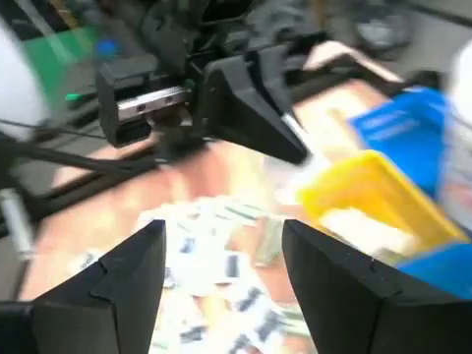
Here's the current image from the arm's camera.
Q: As the gripper's camera sees it, which way, up or down, to aim at the blue bin @ (455, 268)? Use a full sentence.
A: The gripper, to aim squarely at the blue bin @ (455, 268), must move in the image down.
Q: Give the horizontal offset in the image from the fingertips to the yellow bin @ (364, 185). (in cm) Use a full sentence.
A: Compared with the fingertips, the yellow bin @ (364, 185) sits off to the side by 21 cm right.
Q: Does the blue bin @ (455, 268) sit on the left-hand side of the gripper in this picture?
A: No.
Q: tcp to the blue bin @ (455, 268) along the approach axis, how far
(in cm) Use a full sentence.
A: Only counting the approach direction, the blue bin @ (455, 268) is forward of the fingertip plane by 15 cm.
